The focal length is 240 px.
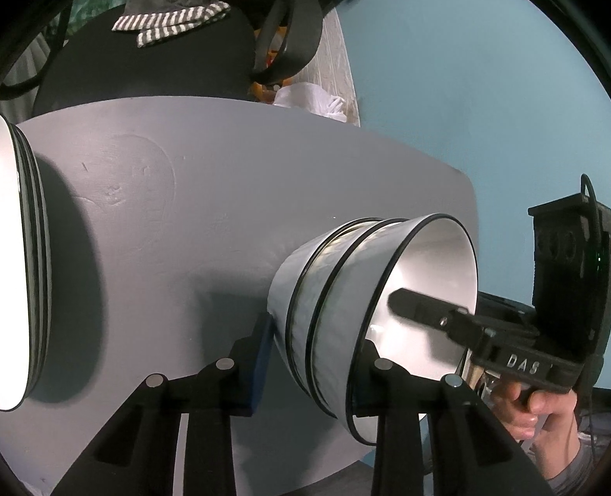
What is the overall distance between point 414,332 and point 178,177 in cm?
17.3

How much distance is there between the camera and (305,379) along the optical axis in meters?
0.08

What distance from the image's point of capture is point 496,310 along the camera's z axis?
0.13m

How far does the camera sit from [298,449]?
0.16m

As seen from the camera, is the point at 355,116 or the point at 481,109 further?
the point at 355,116

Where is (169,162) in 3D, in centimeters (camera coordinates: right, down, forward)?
(-8.0, -5.1, 11.8)

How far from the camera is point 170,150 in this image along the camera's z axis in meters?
0.12

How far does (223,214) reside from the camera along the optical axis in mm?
136

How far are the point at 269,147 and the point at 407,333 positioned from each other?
15.2cm

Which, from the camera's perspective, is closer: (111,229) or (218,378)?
(218,378)

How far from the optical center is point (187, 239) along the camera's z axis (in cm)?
12.5

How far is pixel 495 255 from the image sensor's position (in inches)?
11.67

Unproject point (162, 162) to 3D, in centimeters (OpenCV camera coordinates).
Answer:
(-8.4, -5.1, 11.5)

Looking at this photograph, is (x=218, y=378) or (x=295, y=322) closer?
(x=218, y=378)

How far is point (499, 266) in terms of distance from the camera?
0.949 feet

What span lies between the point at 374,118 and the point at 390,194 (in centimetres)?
40.6

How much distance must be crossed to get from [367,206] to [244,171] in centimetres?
10.5

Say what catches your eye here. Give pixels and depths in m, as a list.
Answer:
- grey table (187, 213): 0.125 m
- white bag (311, 100): 0.519 m
